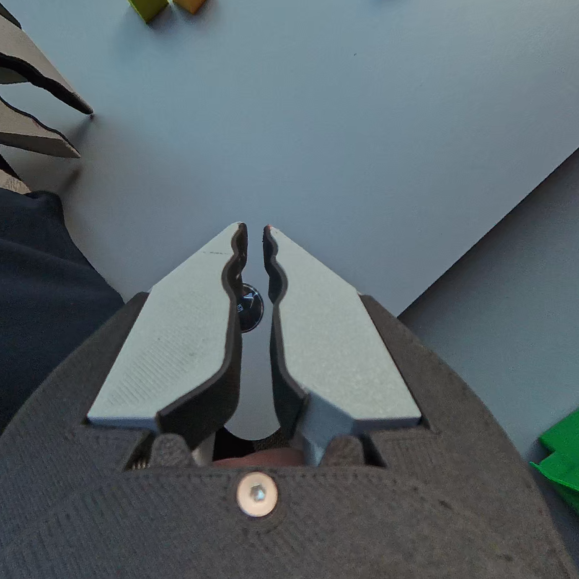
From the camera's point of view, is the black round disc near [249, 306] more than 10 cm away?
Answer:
yes
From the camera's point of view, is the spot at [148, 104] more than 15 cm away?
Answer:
yes
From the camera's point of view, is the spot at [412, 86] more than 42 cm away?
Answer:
no
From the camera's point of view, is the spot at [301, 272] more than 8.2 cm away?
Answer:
yes
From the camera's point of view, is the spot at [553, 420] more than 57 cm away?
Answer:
no
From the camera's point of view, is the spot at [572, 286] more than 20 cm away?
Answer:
yes
